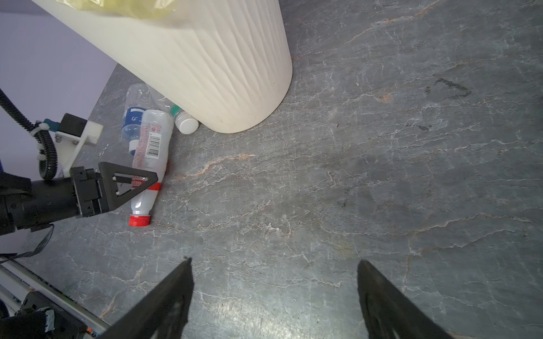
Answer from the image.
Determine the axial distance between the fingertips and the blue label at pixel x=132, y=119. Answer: 322 millimeters.
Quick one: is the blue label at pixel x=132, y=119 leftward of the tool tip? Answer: Yep.
